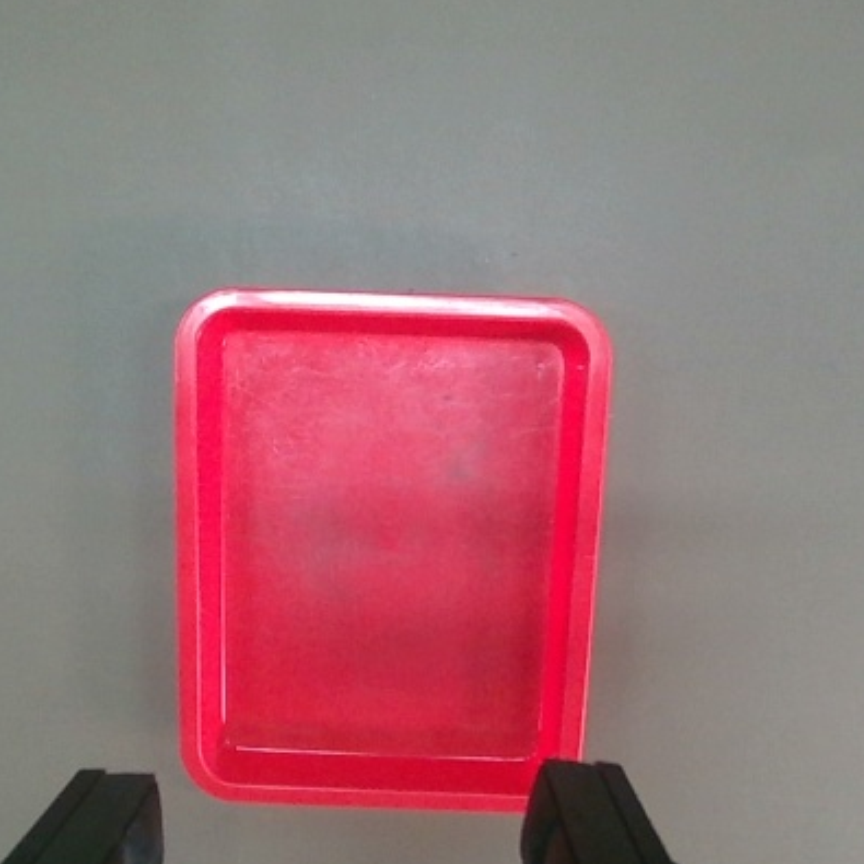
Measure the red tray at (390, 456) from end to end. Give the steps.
Physical size ≈ 33.0 cm
Edge pixels: (375, 803), (395, 296)
Size in the image = √((395 - 375)² + (803 - 296)²) = 507 px
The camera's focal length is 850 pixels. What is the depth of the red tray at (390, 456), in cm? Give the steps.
Depth = focal length × physical size / size in the image = 850 × 33.0 / 507 = 55.3 cm
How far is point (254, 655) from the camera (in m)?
0.58
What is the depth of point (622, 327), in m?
0.54
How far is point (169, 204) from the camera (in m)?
0.53
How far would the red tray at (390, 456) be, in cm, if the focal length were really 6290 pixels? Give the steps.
Depth = focal length × physical size / size in the image = 6290 × 33.0 / 507 = 409.4 cm
